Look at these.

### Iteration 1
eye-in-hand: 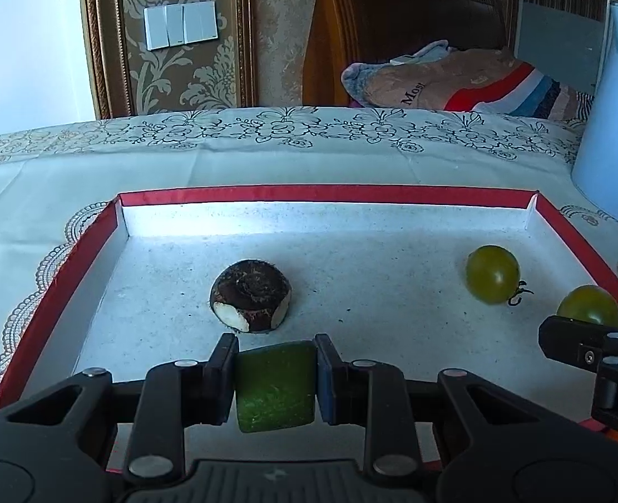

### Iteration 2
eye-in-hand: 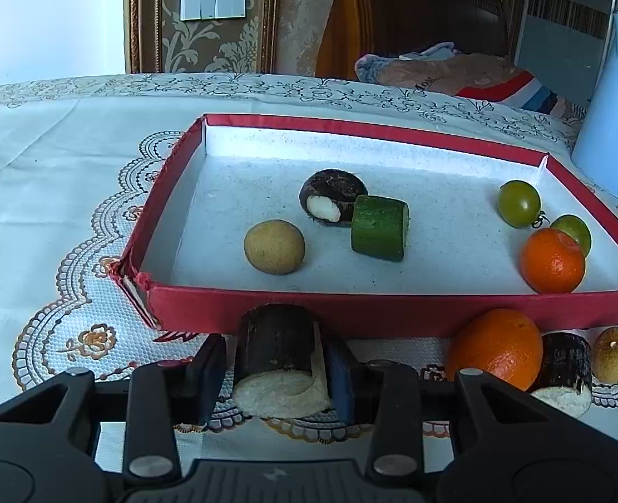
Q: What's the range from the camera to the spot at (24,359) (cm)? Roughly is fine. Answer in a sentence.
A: The distance between the lens and the spot at (24,359) is 15cm.
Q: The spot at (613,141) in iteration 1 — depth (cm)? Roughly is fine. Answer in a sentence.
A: The distance from the camera to the spot at (613,141) in iteration 1 is 33cm.
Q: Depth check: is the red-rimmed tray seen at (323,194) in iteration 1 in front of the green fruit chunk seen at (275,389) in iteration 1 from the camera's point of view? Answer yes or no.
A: no
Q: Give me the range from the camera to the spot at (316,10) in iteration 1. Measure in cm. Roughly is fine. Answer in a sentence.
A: The distance from the camera to the spot at (316,10) in iteration 1 is 102cm.
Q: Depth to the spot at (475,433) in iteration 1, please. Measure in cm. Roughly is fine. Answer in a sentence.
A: Relative to the camera, the spot at (475,433) in iteration 1 sits at a depth of 7cm.
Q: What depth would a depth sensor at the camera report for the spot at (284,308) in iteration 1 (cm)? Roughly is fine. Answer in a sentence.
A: Judging by eye, the spot at (284,308) in iteration 1 is 21cm from the camera.
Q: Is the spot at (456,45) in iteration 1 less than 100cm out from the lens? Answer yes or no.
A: no
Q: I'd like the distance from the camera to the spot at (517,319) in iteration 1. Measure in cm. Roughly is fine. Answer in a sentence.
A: The distance between the lens and the spot at (517,319) in iteration 1 is 23cm.
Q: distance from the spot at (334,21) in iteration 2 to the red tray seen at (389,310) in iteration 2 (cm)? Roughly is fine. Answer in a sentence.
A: The distance of the spot at (334,21) in iteration 2 from the red tray seen at (389,310) in iteration 2 is about 116cm.
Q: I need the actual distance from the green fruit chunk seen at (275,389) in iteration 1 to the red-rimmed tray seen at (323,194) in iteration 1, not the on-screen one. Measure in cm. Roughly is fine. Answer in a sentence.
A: The distance of the green fruit chunk seen at (275,389) in iteration 1 from the red-rimmed tray seen at (323,194) in iteration 1 is about 18cm.
